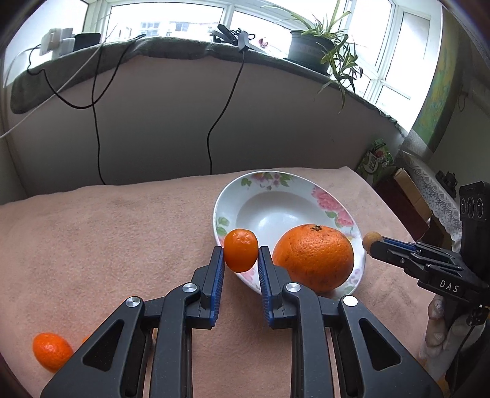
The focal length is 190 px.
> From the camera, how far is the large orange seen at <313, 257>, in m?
around 0.124 m
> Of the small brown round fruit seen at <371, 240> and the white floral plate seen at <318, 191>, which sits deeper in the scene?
the white floral plate
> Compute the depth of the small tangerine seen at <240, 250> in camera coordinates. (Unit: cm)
around 11.1 cm
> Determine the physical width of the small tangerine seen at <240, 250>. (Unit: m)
around 0.022 m
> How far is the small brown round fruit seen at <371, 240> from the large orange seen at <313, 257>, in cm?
around 8.7 cm
